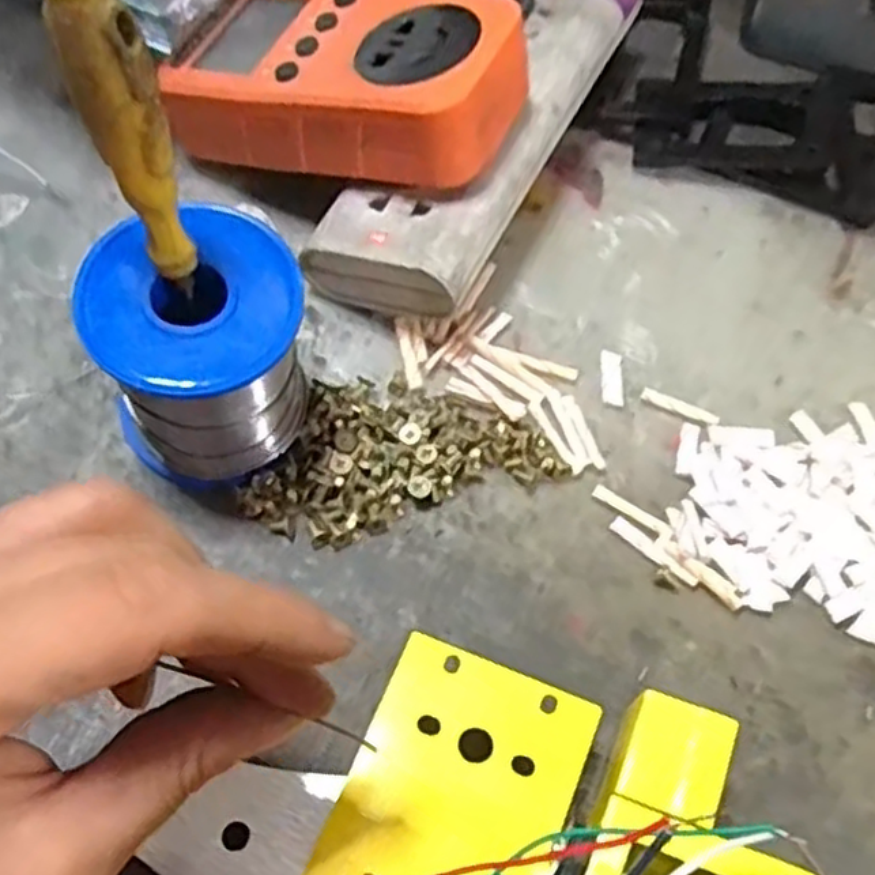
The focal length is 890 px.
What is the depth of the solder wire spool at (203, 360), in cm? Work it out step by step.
Endpoints: (189, 203), (189, 483)
Physical size ≈ 9.0 cm
Size in pixels = 483 − 203 = 280 px
Depth = focal length × physical size ÷ size in pixels = 890 × 9.0 ÷ 280 = 28.6 cm
